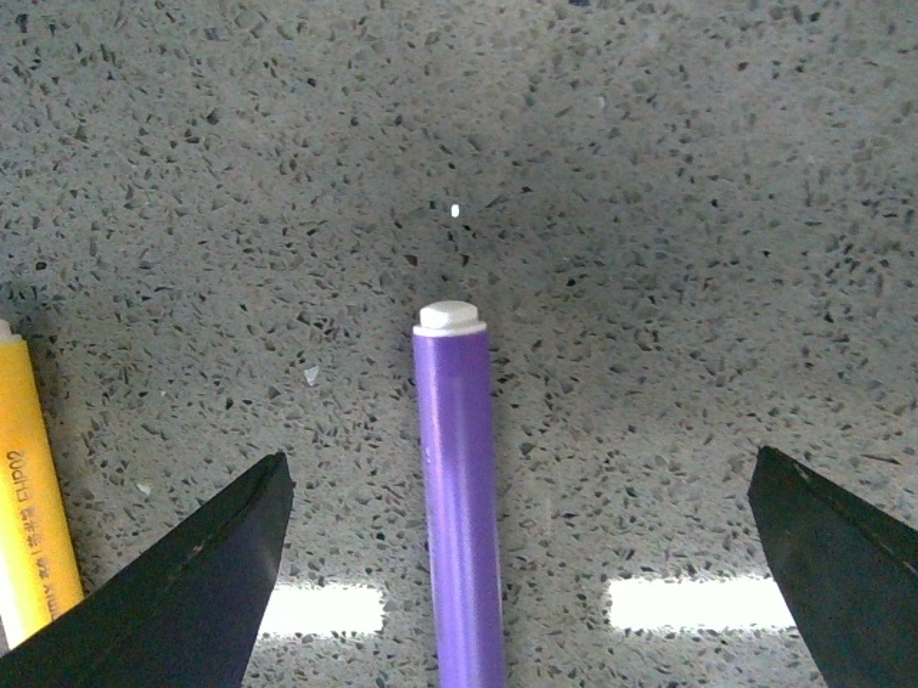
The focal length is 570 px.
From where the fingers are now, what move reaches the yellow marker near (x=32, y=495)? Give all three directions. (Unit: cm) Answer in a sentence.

The move is 10.7 centimetres to the left, 2.4 centimetres down and 1.9 centimetres forward.

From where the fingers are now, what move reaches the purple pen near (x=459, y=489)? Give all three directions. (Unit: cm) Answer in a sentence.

The move is 0.9 centimetres to the left, 1.7 centimetres down and 1.4 centimetres forward.

